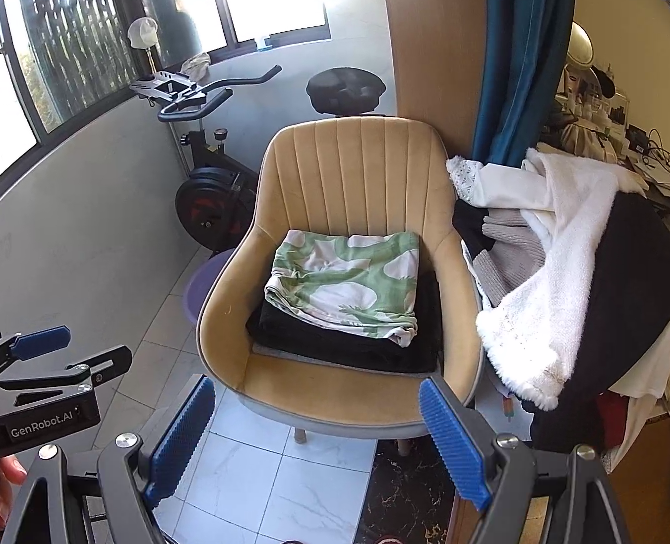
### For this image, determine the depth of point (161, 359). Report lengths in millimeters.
1127 mm.

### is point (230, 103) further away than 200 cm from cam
No.

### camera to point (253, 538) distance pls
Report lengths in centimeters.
65.0 cm.

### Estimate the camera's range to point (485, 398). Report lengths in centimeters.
43.8 cm.

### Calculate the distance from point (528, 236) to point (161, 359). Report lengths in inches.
52.8 in.

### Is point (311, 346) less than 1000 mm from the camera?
Yes.

